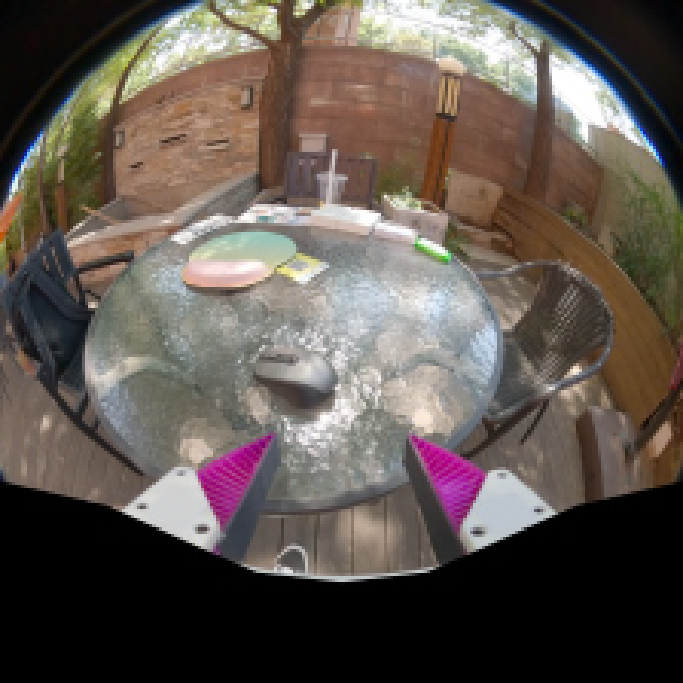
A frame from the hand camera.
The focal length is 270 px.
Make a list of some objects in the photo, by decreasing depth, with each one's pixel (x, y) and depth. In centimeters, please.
1. potted plant: [425, 218], 170.1 cm
2. black chair: [568, 315], 71.3 cm
3. white paper: [278, 211], 69.2 cm
4. clear plastic cup: [339, 181], 66.3 cm
5. green marker: [425, 245], 57.5 cm
6. yellow card: [303, 269], 46.6 cm
7. black computer mouse: [303, 376], 25.7 cm

